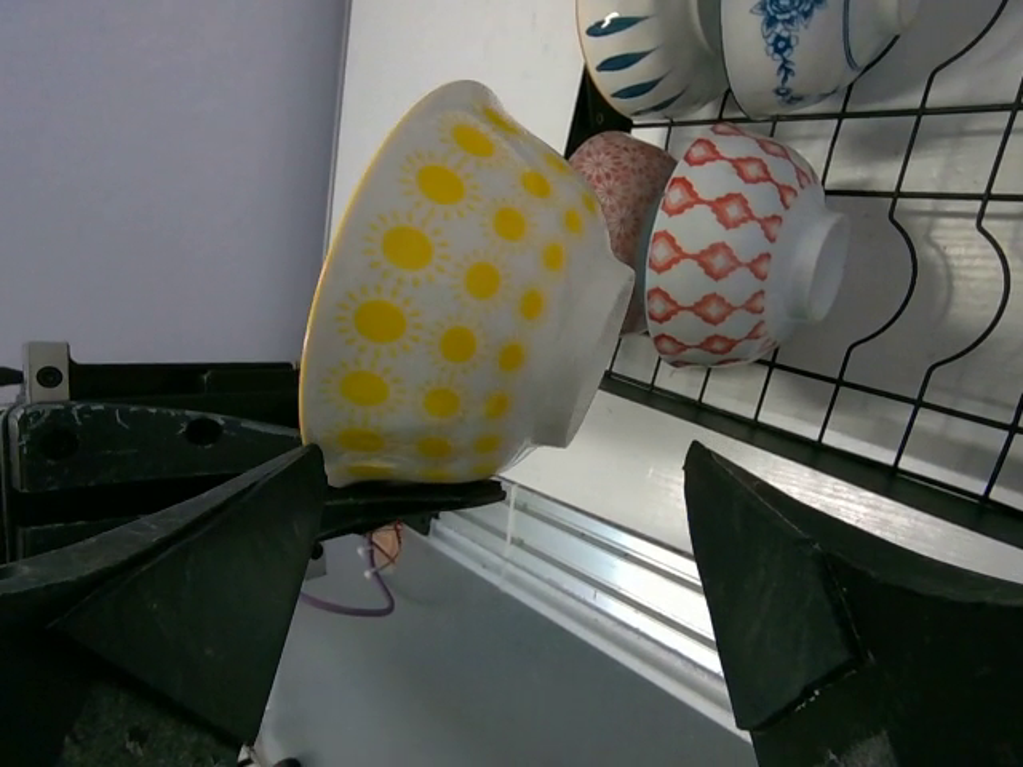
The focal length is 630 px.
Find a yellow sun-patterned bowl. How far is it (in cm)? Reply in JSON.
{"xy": [470, 302], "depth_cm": 13.8}
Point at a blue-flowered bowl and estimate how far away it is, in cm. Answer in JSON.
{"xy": [793, 51], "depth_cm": 25.3}
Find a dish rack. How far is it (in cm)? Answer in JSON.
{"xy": [897, 398], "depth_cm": 29.3}
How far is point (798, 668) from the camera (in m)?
0.085
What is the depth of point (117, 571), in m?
0.077
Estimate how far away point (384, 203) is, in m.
0.132
